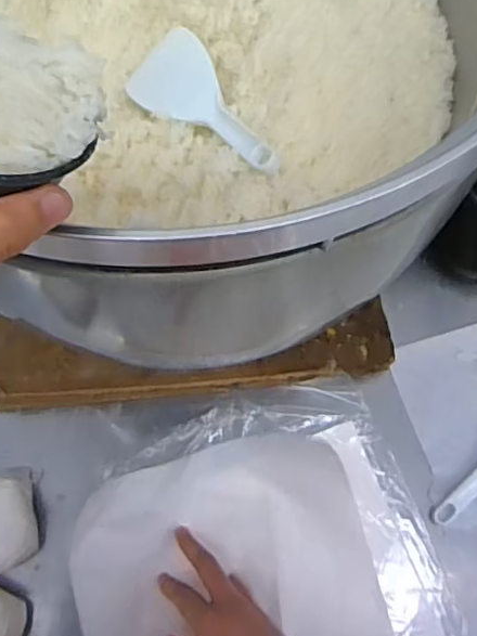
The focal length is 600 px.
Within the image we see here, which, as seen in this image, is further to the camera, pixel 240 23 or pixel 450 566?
pixel 450 566

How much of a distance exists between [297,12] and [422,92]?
10.8 cm

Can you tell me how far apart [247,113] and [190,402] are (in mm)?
321

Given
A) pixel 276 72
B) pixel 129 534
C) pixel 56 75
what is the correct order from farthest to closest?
1. pixel 129 534
2. pixel 276 72
3. pixel 56 75

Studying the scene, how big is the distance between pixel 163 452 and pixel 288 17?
404mm

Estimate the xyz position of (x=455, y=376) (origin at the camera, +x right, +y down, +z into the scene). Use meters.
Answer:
(0.234, 0.062, 0.656)

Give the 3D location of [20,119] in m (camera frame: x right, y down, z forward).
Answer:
(-0.073, -0.066, 0.197)

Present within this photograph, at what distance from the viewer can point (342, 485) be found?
1.932ft

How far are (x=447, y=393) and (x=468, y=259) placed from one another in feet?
0.487

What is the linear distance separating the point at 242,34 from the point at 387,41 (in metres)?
0.110

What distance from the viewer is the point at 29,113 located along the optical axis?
0.203 m

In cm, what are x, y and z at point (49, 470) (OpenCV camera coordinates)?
(-18.8, 15.1, 61.1)

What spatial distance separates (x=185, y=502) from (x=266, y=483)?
0.079 meters

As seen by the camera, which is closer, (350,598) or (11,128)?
(11,128)

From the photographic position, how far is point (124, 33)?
19.53 inches

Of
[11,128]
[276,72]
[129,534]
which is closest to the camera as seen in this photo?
[11,128]

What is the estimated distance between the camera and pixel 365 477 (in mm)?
602

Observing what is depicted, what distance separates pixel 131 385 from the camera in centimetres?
60.4

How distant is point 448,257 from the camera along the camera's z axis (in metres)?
0.669

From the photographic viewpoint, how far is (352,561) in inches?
22.51

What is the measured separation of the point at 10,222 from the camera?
0.617 feet

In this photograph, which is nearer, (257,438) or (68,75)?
(68,75)

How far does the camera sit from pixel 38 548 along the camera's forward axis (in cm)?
57.7
